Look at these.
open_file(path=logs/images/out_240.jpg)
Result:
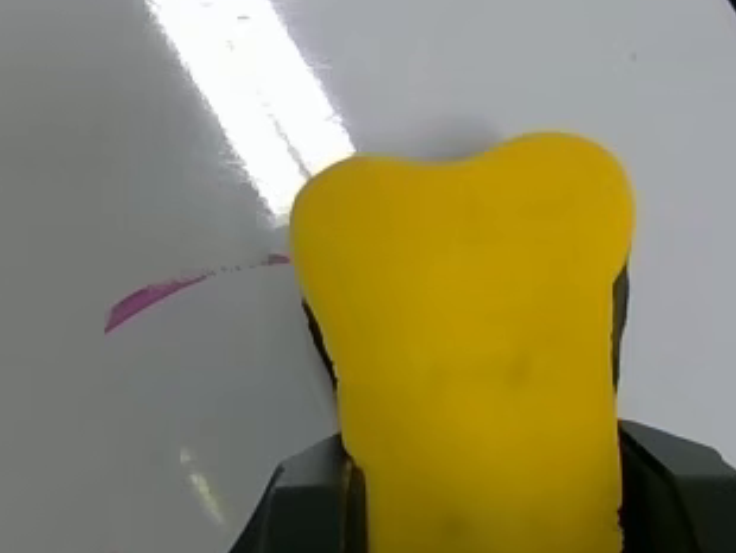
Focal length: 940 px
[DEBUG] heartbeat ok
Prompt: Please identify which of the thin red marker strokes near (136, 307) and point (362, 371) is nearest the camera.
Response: Out of the thin red marker strokes near (136, 307) and point (362, 371), closest to the camera is point (362, 371).

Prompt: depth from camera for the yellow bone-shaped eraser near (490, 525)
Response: The depth of the yellow bone-shaped eraser near (490, 525) is 79 millimetres.

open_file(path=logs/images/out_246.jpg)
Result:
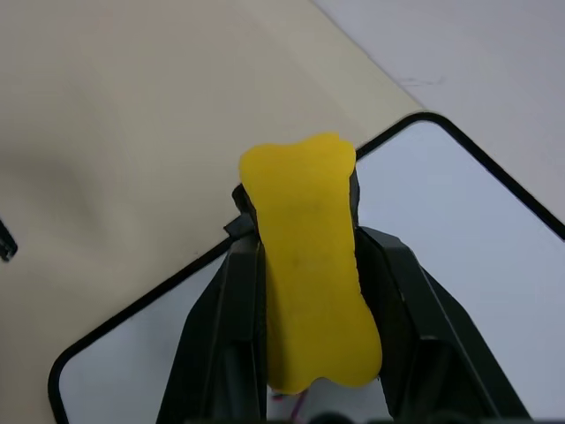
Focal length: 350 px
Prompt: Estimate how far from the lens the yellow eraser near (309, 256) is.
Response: The yellow eraser near (309, 256) has a depth from the camera of 82 millimetres.

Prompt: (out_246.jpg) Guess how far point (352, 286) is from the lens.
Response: The distance from the camera to point (352, 286) is 79 millimetres.

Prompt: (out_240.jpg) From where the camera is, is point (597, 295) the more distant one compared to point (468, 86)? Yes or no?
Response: no

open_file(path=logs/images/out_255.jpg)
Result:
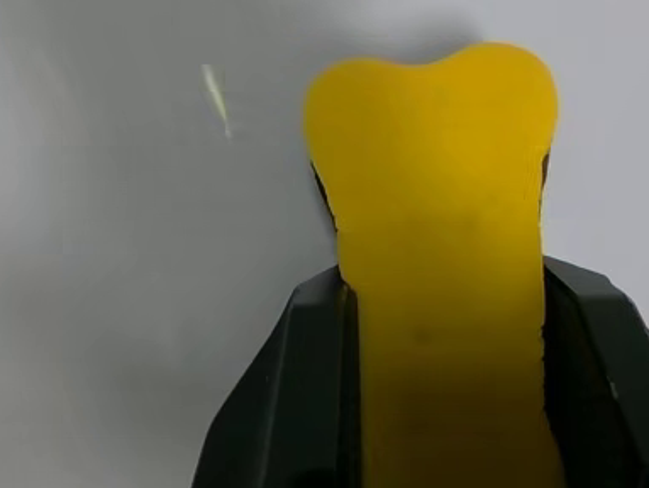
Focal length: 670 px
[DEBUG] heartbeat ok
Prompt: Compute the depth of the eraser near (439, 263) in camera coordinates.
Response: The distance between the lens and the eraser near (439, 263) is 83 millimetres.

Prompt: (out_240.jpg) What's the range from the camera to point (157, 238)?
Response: The depth of point (157, 238) is 120 millimetres.

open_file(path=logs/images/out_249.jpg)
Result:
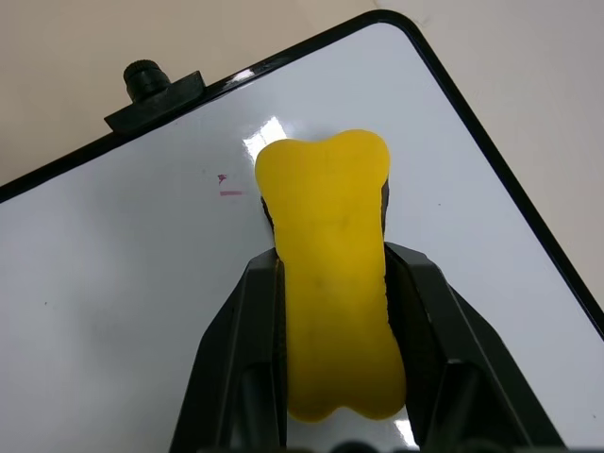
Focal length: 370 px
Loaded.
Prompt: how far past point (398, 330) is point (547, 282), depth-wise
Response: The difference in camera distance, point (547, 282) minus point (398, 330), is 28 millimetres.

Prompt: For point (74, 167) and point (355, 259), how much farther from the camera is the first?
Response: The depth of point (74, 167) exceeds that of point (355, 259) by 30 millimetres.

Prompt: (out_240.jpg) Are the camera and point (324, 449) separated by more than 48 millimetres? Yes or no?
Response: yes

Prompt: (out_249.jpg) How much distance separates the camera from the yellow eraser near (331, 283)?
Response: From where the picture was taken, the yellow eraser near (331, 283) is about 83 millimetres away.

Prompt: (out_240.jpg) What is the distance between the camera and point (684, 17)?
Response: The depth of point (684, 17) is 125 millimetres.

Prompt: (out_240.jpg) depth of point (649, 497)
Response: The picture puts point (649, 497) at a depth of 81 millimetres.

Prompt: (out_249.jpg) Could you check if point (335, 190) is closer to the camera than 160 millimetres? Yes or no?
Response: yes

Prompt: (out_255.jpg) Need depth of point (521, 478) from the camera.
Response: From the look of it, point (521, 478) is 79 millimetres from the camera.

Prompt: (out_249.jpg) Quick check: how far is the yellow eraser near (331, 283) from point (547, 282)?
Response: The estimated distance from point (547, 282) to the yellow eraser near (331, 283) is 72 millimetres.

